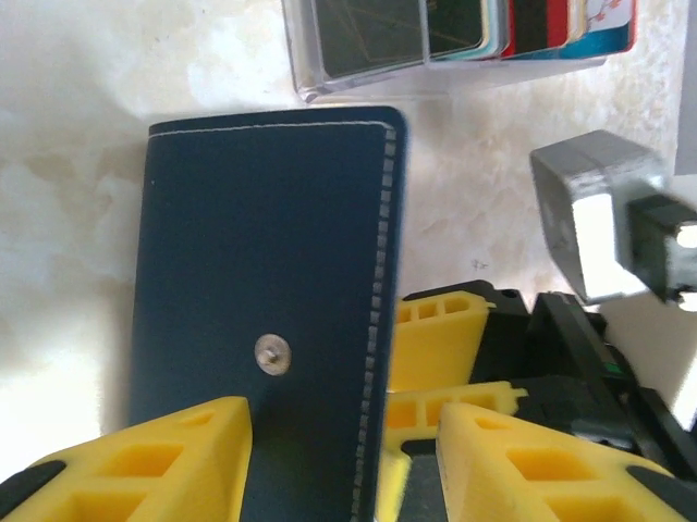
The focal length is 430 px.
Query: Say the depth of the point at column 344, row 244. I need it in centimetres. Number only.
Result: 8.8
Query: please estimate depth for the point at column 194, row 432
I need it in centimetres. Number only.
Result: 7.4
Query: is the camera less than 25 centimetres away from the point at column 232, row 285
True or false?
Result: True
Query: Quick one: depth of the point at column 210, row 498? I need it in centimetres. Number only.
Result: 6.9
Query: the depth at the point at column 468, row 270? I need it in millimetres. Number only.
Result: 243
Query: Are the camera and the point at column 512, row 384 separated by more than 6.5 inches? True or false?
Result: False
